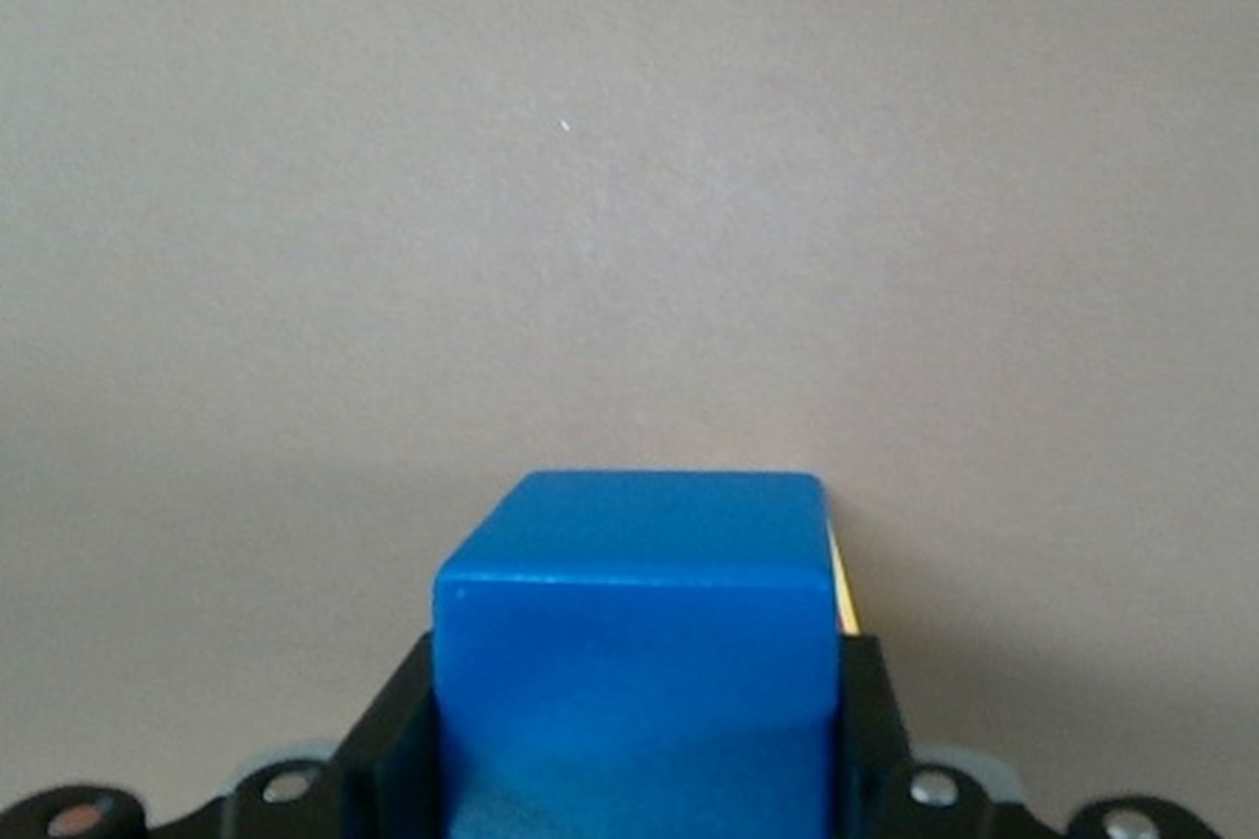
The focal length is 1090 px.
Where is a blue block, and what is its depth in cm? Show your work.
Position in the image: (637, 624)
Opposite edges: (438, 707), (834, 707)
Size in the image = 834 - 438 = 396 px
Physical size ≈ 4.8 cm
Distance from the camera = focal length · physical size / size in the image = 1090 · 4.8 / 396 = 13.2 cm
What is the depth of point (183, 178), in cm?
31.1
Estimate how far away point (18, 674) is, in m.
0.300
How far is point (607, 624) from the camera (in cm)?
12.8
